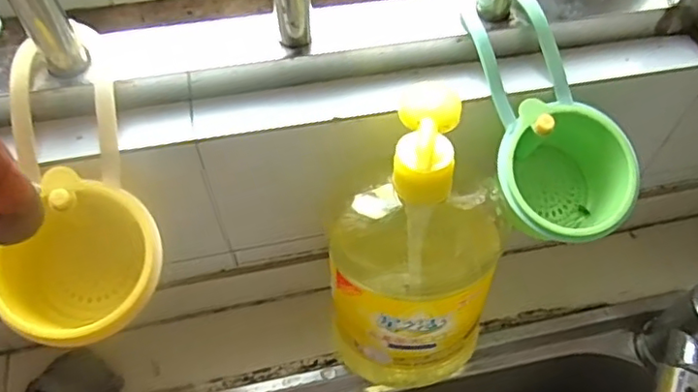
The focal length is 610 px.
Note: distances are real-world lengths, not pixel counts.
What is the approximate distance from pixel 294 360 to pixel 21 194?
0.31m

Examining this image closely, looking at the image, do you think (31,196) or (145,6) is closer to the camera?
(31,196)

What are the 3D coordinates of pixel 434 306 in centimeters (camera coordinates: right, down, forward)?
(5.6, 7.1, 39.5)

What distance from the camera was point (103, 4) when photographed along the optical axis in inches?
15.64

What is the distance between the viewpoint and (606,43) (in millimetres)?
429

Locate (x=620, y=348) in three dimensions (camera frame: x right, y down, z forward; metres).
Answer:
(0.241, 0.135, 0.532)

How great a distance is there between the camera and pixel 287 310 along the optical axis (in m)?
0.54

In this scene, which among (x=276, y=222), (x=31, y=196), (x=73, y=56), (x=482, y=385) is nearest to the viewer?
(x=31, y=196)

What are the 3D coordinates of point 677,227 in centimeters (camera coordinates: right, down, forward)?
(31.8, 3.1, 57.5)

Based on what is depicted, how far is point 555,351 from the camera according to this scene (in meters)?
0.53

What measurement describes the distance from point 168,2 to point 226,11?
1.49 inches

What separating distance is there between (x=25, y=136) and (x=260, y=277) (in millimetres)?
247

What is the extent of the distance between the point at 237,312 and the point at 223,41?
0.26 m

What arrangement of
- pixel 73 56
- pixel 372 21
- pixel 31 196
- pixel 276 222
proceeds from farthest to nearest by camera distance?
pixel 276 222
pixel 372 21
pixel 73 56
pixel 31 196

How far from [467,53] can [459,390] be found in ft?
1.21

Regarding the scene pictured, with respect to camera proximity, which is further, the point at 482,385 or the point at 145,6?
the point at 482,385

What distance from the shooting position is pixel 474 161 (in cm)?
39.4

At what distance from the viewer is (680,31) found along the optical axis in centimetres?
41.1

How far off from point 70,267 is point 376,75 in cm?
22.2

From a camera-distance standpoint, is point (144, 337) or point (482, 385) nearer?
point (144, 337)

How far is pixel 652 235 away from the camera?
0.58 meters

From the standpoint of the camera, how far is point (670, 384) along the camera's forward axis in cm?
44.7

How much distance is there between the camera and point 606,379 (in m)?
0.59
